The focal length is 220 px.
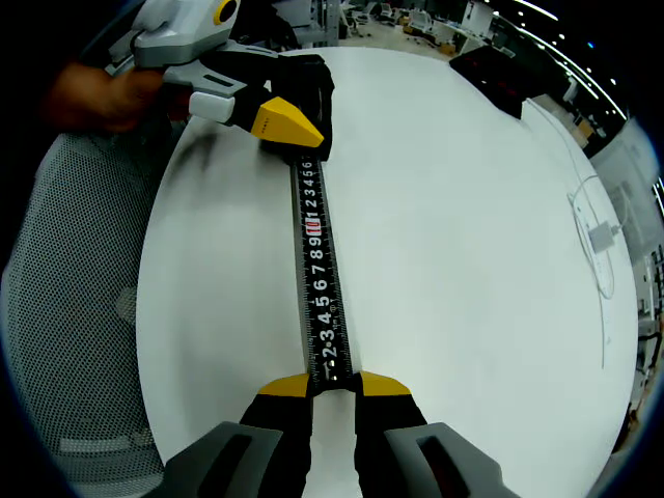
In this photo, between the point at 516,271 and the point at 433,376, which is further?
the point at 516,271

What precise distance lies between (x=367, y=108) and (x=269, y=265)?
20.2cm

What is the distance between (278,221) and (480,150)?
23.9cm

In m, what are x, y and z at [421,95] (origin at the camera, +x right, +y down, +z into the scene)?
(0.119, -0.230, 0.218)

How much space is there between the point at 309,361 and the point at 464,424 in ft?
0.44

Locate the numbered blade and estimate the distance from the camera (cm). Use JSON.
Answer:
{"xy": [316, 270], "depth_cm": 12.6}

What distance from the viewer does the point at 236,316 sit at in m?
0.14

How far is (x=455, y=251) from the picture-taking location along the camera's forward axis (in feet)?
0.50

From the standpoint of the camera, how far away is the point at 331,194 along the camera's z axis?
0.17 meters

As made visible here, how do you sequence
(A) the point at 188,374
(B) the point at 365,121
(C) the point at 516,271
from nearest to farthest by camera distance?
(A) the point at 188,374 → (C) the point at 516,271 → (B) the point at 365,121

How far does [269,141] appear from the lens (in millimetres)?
186

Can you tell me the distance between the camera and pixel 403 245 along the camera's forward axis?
0.15 meters

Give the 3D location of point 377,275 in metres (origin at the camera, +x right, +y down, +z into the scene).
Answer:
(0.029, 0.008, 0.147)

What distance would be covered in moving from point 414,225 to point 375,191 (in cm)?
4.2

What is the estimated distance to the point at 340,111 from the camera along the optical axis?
20.0cm

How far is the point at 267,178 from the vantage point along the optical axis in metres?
0.17

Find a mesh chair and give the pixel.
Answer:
(73, 343)

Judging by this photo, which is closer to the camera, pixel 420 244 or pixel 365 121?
pixel 420 244

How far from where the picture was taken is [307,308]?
0.12 m
